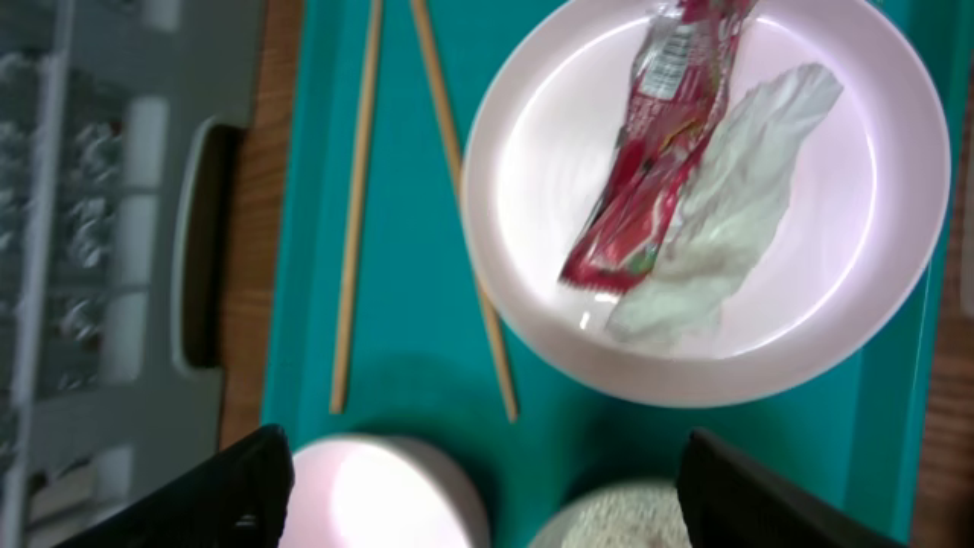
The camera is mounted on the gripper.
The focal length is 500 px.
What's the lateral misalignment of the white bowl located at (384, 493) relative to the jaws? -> 4.9 cm left
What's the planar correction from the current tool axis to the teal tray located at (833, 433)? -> 14.3 cm right / 7.2 cm down
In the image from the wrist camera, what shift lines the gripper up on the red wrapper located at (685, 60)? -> 8.4 cm right / 6.7 cm up
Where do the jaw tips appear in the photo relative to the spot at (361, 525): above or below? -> above
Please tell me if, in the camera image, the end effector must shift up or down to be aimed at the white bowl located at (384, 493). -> down
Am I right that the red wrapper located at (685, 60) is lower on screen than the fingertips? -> no
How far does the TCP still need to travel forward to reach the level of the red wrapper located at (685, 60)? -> around 15.3 cm
